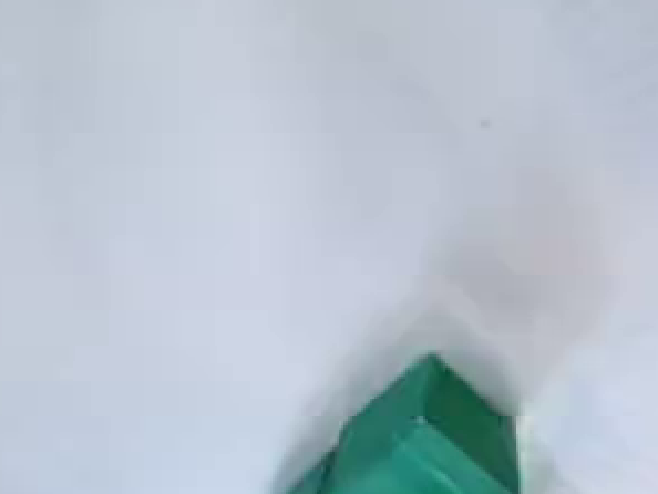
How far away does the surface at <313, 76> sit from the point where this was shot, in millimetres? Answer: ~128 millimetres
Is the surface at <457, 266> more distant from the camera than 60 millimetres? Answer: yep
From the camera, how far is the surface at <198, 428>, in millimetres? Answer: ~150 millimetres
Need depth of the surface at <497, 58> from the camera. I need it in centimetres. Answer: ~12.3 centimetres
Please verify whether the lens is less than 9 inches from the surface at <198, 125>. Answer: yep
